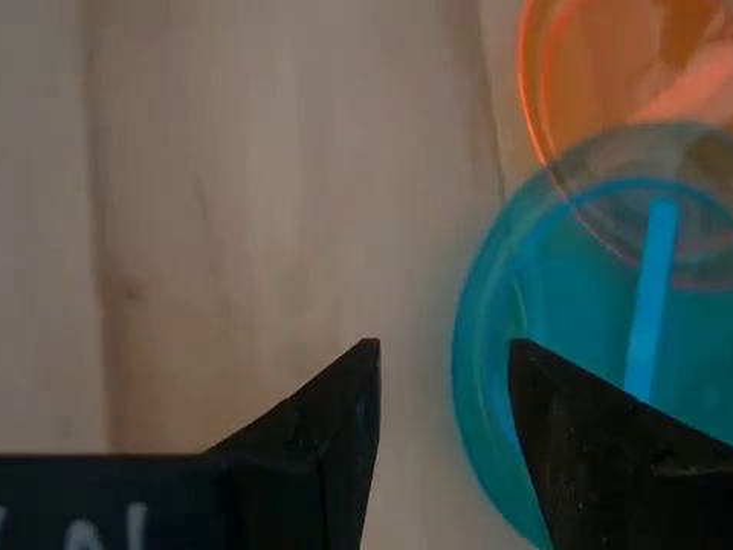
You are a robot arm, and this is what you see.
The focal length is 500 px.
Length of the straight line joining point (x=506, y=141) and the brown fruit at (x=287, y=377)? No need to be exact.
brown fruit not visible
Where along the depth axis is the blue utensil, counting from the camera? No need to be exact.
19 cm
